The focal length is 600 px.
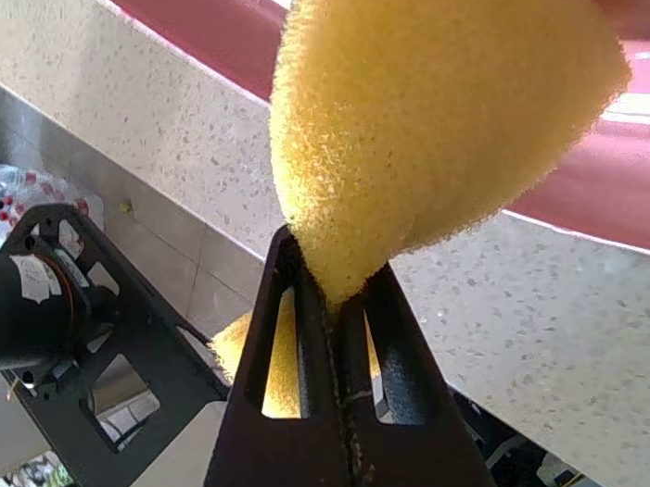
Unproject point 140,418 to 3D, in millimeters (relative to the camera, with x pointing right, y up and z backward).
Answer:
(-141, -134, -439)

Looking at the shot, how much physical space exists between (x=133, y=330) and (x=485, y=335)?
10.84 inches

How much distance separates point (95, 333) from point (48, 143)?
63.21 inches

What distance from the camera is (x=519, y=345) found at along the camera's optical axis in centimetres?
26.0

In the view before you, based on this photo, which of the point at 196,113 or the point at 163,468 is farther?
the point at 163,468

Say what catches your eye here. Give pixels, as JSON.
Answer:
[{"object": "yellow sponge", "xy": [431, 87]}]

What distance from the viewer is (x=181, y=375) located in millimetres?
419

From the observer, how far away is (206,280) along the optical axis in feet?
5.294

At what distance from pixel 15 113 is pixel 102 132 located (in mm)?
1800

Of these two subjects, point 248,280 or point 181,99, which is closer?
point 181,99

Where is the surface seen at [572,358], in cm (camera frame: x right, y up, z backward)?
(9.9, -4.7, -24.9)

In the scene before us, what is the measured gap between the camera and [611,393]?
244 millimetres

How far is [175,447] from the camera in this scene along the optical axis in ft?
1.336

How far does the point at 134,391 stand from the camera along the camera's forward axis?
17.56 inches

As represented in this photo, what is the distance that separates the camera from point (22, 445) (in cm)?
156.9

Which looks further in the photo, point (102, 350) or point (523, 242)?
point (102, 350)

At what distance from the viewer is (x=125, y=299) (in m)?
0.441

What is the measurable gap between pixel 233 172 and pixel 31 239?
0.226 meters
